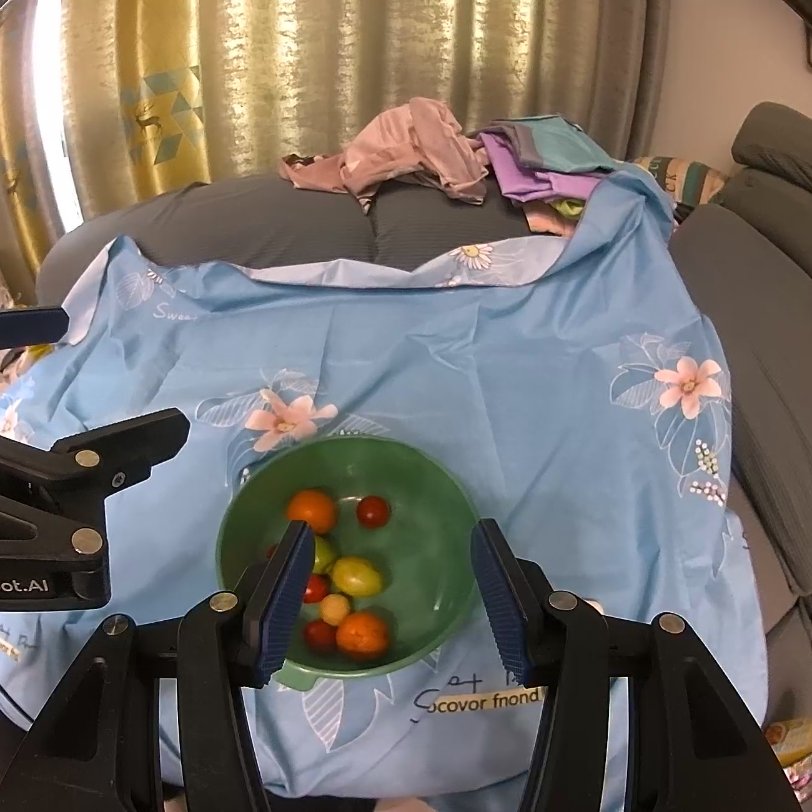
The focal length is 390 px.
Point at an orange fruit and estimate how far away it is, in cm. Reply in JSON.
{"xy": [309, 506], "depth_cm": 33.2}
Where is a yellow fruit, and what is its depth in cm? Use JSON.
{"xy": [333, 607], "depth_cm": 28.7}
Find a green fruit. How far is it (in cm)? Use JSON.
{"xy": [354, 576], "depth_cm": 29.6}
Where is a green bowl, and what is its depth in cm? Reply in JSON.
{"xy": [420, 553], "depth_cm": 33.3}
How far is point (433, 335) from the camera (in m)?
0.52
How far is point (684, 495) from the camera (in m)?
0.37
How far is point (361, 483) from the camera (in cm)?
35.8
